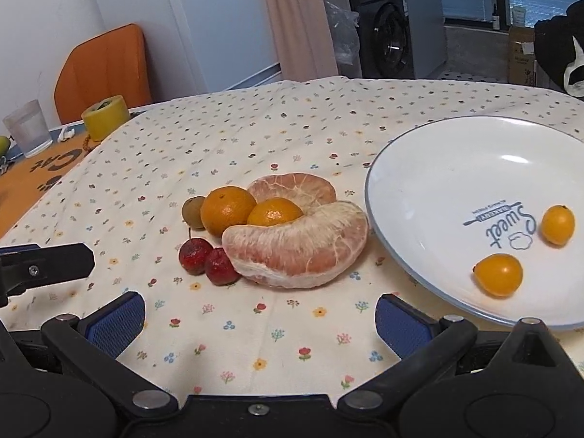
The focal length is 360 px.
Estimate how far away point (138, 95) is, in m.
1.020
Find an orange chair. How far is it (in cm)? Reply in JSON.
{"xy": [105, 66], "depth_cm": 109.1}
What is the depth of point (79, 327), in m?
0.090
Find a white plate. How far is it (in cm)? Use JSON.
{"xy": [442, 160], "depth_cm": 25.5}
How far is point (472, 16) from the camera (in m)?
2.010
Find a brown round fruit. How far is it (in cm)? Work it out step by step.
Pixel: (194, 212)
Endpoints: (192, 228), (193, 197)
Apparent size = √((193 − 192)² + (228 − 197)²) = 31 px
Real size ≈ 2.5 cm
Distance from the camera = focal length × real size ÷ apparent size = 360 × 2.5 ÷ 31 = 29.0 cm
